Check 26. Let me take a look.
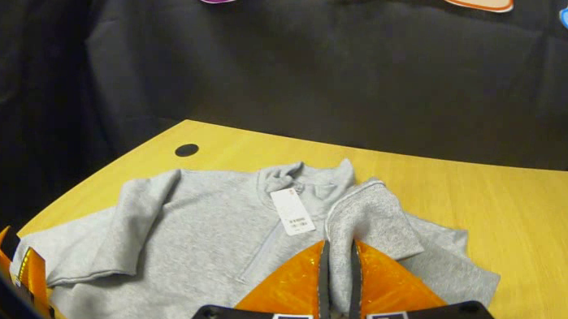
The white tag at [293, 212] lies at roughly 37 centimetres from the camera.
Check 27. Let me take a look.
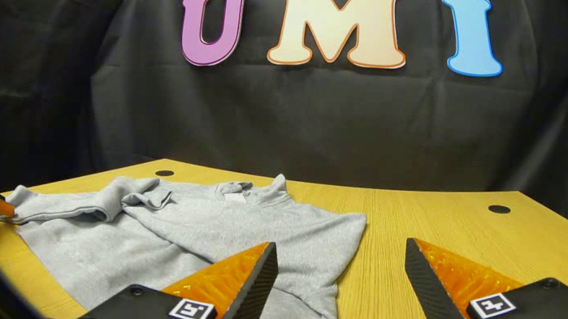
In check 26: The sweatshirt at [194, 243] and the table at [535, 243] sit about 49 centimetres from each other.
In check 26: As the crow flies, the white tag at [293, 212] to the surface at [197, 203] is 16 centimetres.
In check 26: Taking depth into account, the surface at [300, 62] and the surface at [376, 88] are 16 centimetres apart.
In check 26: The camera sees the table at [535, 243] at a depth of 23 centimetres.
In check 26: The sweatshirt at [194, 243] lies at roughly 33 centimetres from the camera.
